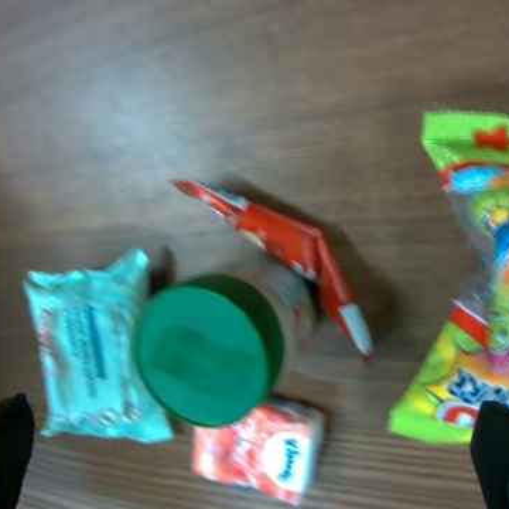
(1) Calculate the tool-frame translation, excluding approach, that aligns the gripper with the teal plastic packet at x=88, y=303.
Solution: Move 9.9 cm left and 7.0 cm down.
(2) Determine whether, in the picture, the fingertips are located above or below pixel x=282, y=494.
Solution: The fingertips appear above pixel x=282, y=494 in the picture.
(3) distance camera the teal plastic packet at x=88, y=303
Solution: Looks like 27.3 cm.
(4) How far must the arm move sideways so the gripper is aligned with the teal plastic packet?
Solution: It comes to 9.9 cm left.
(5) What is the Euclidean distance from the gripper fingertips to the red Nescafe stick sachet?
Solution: It measures 15.5 cm.
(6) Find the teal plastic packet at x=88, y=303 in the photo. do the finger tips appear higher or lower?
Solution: The finger tips are lower in the photo.
